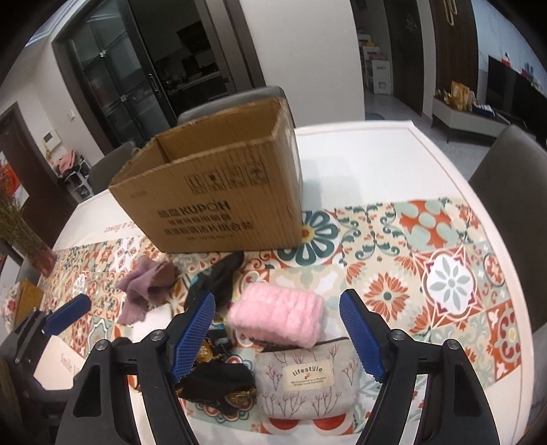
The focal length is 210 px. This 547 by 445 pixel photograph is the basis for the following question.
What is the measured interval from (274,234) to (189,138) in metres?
0.22

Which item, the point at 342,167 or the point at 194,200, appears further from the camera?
the point at 342,167

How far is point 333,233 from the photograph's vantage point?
0.893 ft

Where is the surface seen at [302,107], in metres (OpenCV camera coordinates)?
(0.162, -0.807, 1.145)

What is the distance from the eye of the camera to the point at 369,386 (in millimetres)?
152

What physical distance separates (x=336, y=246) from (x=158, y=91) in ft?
5.26

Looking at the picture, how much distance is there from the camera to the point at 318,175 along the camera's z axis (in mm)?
353

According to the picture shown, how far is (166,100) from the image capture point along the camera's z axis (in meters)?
1.14

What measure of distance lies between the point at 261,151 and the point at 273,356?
189mm

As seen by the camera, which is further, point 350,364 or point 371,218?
point 371,218

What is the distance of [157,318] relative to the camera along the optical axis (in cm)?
24.4

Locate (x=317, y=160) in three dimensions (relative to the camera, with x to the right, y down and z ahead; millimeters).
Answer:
(78, -144, 383)

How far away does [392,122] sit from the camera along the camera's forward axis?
429mm

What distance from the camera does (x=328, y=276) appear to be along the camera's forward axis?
23.8 centimetres

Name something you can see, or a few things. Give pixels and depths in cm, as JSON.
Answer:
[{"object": "pink fluffy roll", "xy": [278, 316], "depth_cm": 17.4}, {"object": "patterned runner", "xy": [427, 260], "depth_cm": 21.3}]

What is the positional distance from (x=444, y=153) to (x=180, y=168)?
2.13m

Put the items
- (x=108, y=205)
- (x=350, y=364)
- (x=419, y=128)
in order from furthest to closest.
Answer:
(x=419, y=128), (x=108, y=205), (x=350, y=364)

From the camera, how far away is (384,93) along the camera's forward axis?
2442 millimetres
